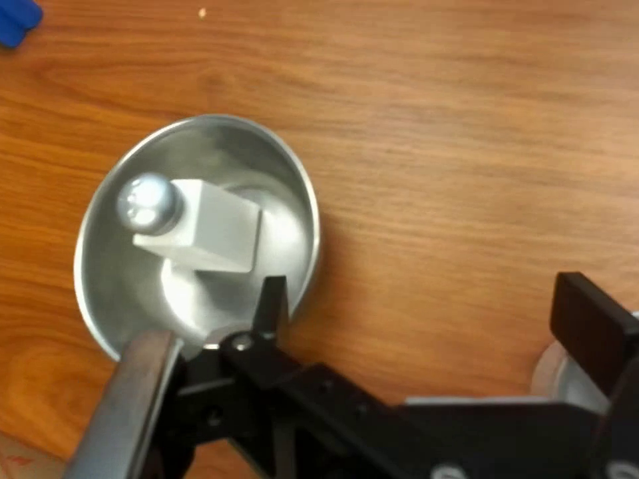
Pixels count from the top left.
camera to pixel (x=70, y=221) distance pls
approximately 307mm
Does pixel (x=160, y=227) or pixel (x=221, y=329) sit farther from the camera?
pixel (x=221, y=329)
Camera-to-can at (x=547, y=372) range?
approximately 210mm
